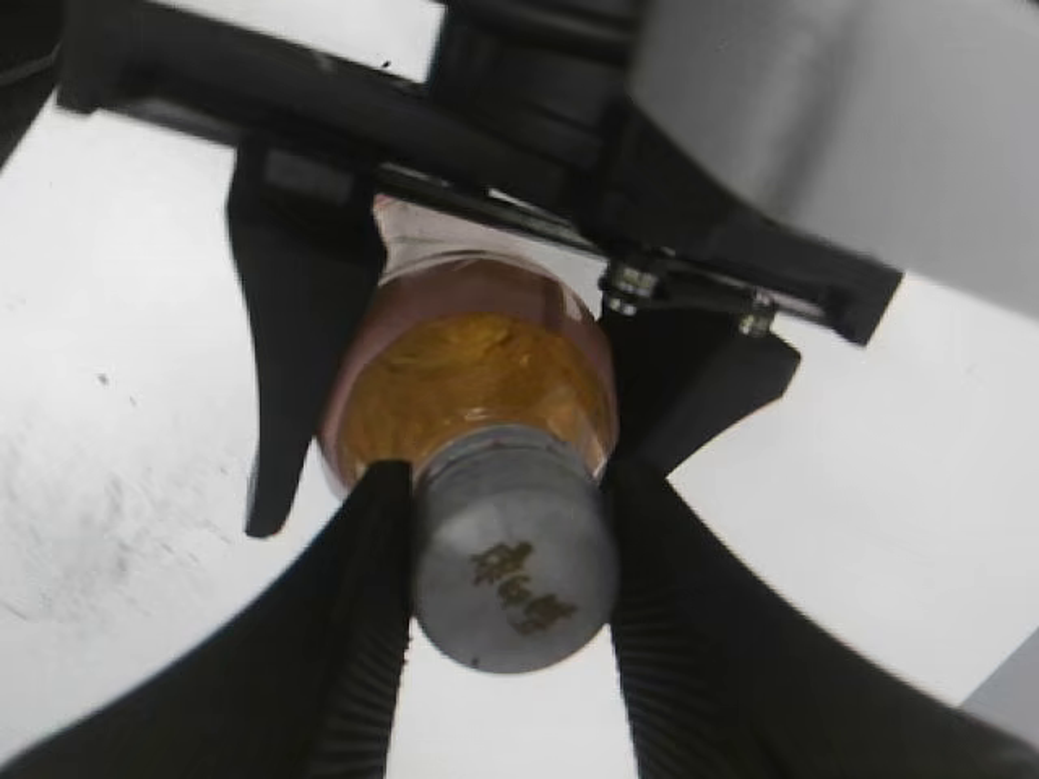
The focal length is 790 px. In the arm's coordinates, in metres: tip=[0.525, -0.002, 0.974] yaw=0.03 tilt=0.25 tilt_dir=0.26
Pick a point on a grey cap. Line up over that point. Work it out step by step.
Grey cap: pixel (512, 568)
Going straight down, the gripper lands at: (515, 526)
Gap right in the image ~ -0.006 m
Gap up in the image ~ 0.007 m, after correcting for the viewing angle (in raw pixels, the point is below the landing spot)
Image right, in the arm's axes = (cos(yaw), sin(yaw)) = (cos(0.03), sin(0.03)) = (1.000, 0.030)
Image up, in the arm's axes = (-sin(yaw), cos(yaw)) = (-0.030, 1.000)
Move = gap right * image right + gap up * image up = -0.006 * (1.000, 0.030) + 0.007 * (-0.030, 1.000) = (-0.006, 0.007) m
Target = tip + move = (0.525, -0.002) + (-0.006, 0.007) = (0.519, 0.005) m
Distance to move = sqrt((-0.006)**2 + 0.007**2) = 0.009 m
Lined up already (within 0.02 m)? 0.009 < 0.02, so yes
